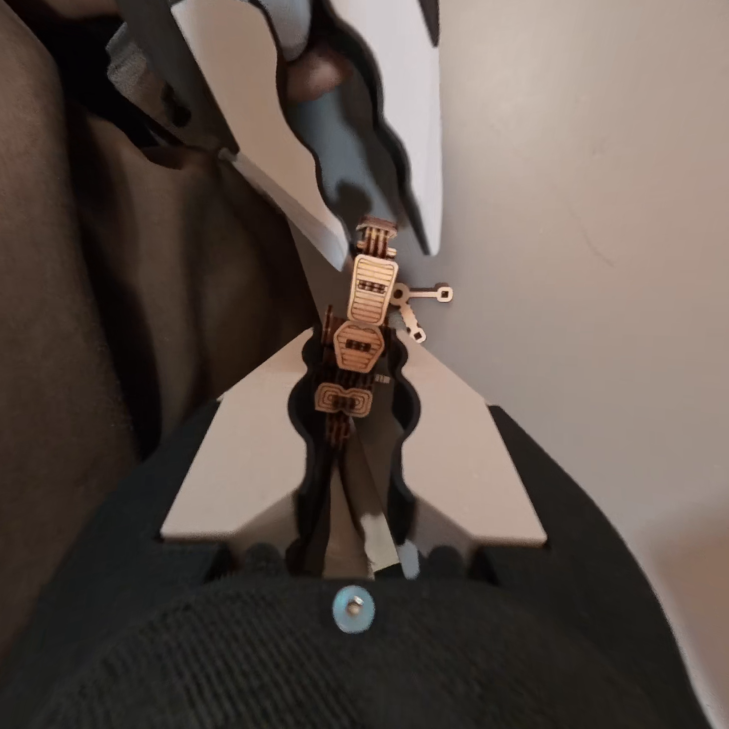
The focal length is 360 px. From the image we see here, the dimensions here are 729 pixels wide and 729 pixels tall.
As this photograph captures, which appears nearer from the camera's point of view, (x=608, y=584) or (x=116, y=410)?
(x=608, y=584)

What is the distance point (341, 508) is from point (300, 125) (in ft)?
0.73

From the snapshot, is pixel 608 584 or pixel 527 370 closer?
pixel 608 584

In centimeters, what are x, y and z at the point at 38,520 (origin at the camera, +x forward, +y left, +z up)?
(10.9, 10.1, -4.8)

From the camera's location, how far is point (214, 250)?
195mm

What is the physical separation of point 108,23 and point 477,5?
256 mm

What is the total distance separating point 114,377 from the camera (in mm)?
136

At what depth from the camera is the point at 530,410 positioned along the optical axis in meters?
0.15

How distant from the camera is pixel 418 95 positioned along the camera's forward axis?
11.7 centimetres

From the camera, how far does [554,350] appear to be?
0.15 m

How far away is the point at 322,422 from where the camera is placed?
170mm

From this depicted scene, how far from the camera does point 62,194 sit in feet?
0.46

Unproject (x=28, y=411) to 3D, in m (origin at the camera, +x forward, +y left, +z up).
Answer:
(0.111, 0.107, -0.015)

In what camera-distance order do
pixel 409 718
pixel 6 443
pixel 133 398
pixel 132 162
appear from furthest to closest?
1. pixel 132 162
2. pixel 133 398
3. pixel 6 443
4. pixel 409 718

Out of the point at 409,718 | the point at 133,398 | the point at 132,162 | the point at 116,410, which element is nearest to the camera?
the point at 409,718

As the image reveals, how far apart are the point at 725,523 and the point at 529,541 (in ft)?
0.38

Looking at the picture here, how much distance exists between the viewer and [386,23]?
11.0cm

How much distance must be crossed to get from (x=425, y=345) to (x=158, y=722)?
146 mm

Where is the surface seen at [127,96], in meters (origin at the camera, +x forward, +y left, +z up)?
(1.153, 0.780, 0.882)

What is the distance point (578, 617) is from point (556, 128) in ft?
0.59

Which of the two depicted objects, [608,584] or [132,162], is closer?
[608,584]

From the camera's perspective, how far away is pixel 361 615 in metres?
0.05

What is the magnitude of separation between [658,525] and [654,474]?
0.02m
